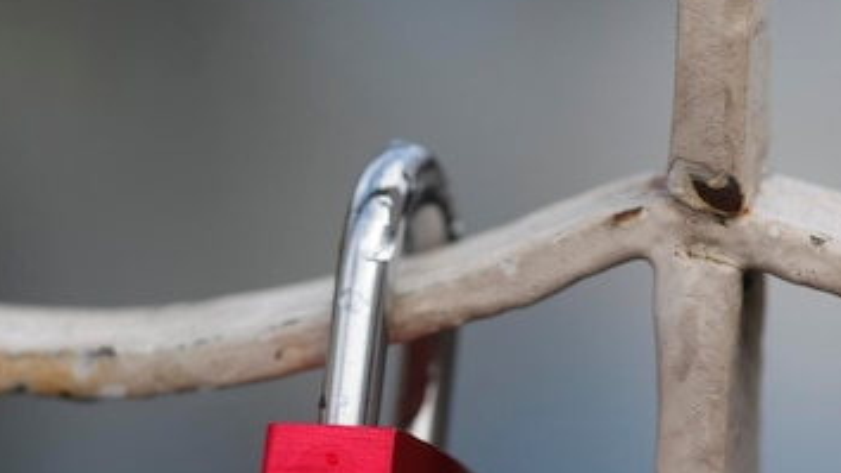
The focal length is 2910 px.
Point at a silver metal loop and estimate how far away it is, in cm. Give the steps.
Pixel: (369, 298)
Endpoints: (374, 424), (395, 141)
Size in pixels = √((395 - 374)² + (424 - 141)²) = 284 px
Physical size ≈ 2.7 cm
Distance from the camera = focal length × physical size / size in pixels = 2910 × 2.7 / 284 = 27.7 cm
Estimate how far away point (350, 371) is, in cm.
27.1
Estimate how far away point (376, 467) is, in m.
0.260
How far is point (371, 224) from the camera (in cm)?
27.7
